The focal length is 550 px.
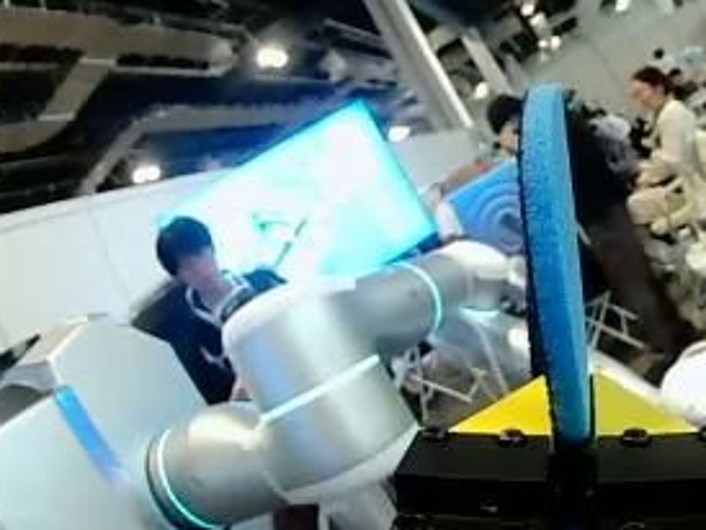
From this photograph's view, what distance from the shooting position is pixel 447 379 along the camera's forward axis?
13.035 feet

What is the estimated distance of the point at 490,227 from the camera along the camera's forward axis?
3.113 meters

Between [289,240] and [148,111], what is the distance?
423.4 centimetres

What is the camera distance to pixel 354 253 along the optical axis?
2.229 meters

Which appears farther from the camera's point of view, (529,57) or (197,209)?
(529,57)

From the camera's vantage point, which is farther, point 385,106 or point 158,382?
point 385,106

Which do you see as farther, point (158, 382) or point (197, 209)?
point (197, 209)

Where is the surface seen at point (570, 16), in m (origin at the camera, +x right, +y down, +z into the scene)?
(2.706, -3.277, 6.156)

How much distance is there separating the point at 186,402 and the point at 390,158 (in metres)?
1.717

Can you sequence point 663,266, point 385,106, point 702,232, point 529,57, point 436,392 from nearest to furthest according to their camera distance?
1. point 702,232
2. point 663,266
3. point 436,392
4. point 529,57
5. point 385,106

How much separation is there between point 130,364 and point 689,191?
2594 mm

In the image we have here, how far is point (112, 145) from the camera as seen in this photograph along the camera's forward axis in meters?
5.457

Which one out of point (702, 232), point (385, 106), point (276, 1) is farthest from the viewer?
point (385, 106)

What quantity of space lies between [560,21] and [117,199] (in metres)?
5.809

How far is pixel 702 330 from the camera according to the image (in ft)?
7.812

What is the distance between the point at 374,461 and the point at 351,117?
6.290 ft

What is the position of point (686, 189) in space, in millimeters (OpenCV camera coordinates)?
(1632, -356, 2294)

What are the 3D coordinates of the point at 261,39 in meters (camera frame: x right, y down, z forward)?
(-1.257, -2.556, 6.124)

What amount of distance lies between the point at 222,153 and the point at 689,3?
637.4cm

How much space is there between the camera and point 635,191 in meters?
2.627

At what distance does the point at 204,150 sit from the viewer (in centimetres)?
644.0

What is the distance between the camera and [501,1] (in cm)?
667.2

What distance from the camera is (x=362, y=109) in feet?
7.204
